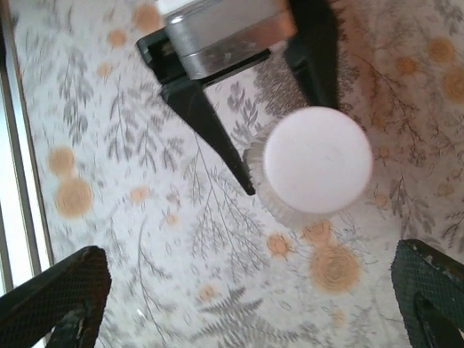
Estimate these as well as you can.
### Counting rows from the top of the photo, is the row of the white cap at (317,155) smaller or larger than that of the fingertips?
smaller

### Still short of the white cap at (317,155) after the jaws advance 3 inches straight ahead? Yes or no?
no

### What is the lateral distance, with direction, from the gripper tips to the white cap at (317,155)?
0.9 inches to the right

